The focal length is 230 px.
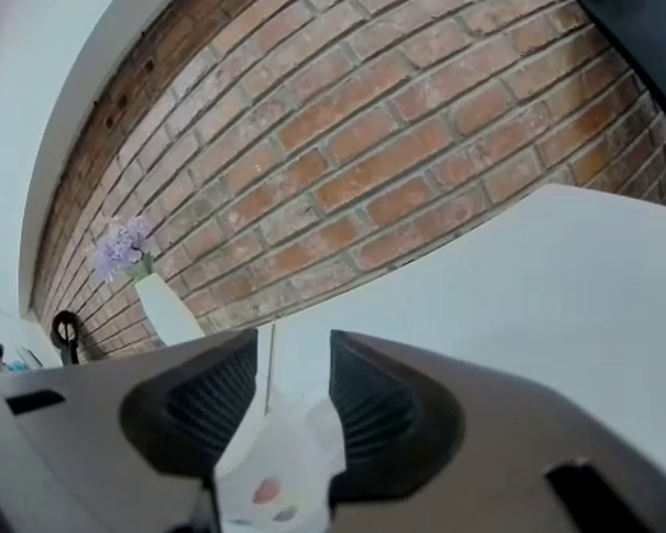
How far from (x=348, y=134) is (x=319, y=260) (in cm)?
21.8

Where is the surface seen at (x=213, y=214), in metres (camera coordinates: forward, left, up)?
(0.402, 0.235, 0.097)

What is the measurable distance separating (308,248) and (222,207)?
0.611ft

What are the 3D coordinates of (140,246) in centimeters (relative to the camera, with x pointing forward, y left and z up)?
(31.5, 33.4, 2.1)

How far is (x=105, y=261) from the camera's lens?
0.271 m

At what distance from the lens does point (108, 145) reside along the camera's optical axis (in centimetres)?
36.2

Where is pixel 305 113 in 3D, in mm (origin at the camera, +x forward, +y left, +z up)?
(310, 36, 241)

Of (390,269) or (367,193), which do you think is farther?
(390,269)

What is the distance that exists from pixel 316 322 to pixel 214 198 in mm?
299

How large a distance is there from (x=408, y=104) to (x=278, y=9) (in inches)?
11.09

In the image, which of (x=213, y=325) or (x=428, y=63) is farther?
(x=213, y=325)

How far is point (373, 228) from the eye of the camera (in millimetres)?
376

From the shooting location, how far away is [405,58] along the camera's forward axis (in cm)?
26.1

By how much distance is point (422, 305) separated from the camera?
29.2 cm

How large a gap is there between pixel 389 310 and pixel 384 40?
404 millimetres

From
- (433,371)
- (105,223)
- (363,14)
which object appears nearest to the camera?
(433,371)

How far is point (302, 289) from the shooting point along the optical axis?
43.9 cm

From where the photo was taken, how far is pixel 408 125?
0.305 m

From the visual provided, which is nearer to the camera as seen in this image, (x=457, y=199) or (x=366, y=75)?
(x=366, y=75)

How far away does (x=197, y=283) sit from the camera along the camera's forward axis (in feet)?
1.563

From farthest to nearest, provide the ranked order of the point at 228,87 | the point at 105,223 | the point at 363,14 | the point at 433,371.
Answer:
the point at 105,223
the point at 228,87
the point at 363,14
the point at 433,371

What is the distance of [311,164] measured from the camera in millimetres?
344

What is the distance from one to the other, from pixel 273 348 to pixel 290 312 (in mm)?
93
